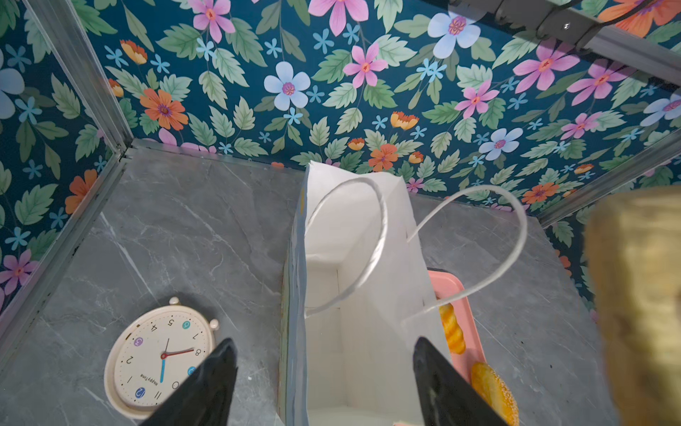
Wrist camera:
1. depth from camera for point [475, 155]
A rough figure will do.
59 cm.
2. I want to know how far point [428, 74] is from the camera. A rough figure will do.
44 cm.
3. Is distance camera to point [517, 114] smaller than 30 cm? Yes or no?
No.
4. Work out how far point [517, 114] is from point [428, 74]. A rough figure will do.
23 cm.
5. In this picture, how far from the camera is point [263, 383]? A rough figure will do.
36 cm.
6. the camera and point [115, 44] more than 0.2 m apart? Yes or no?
Yes.
